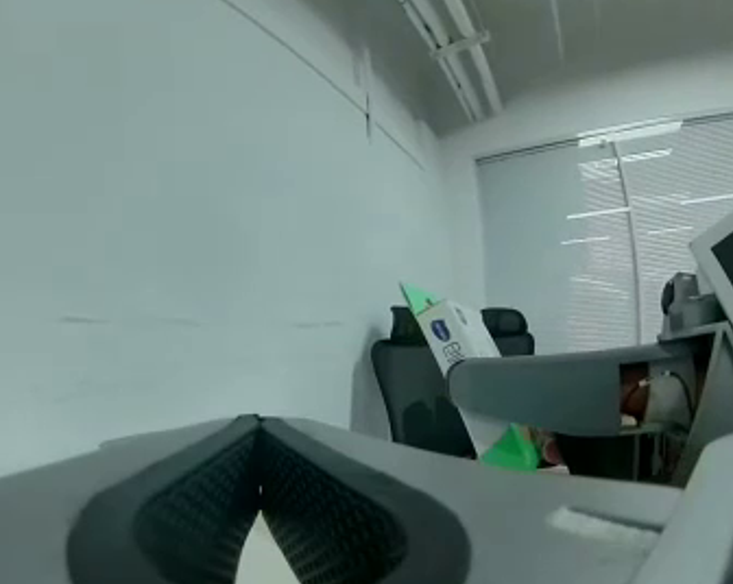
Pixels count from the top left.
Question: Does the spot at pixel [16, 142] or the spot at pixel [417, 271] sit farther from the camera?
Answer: spot at pixel [417, 271]

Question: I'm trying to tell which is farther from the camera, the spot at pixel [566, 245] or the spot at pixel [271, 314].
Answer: spot at pixel [566, 245]

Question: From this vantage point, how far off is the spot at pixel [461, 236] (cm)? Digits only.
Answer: 273.1

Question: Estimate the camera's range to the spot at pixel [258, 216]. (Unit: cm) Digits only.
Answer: 94.9

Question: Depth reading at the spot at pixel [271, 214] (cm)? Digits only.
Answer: 99.8

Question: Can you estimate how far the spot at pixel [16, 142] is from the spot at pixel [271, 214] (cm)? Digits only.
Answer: 73.6

